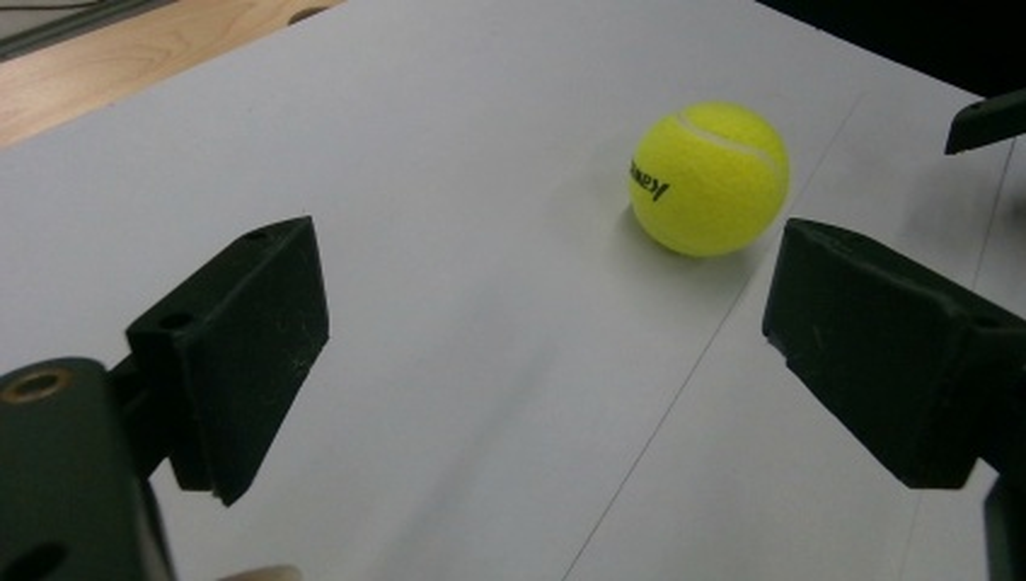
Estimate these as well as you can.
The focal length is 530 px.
the loose tennis ball seen at x=707, y=177 depth from viewpoint ... 204 mm.
the loose tennis ball seen at x=707, y=177 width, estimated ... 62 mm.
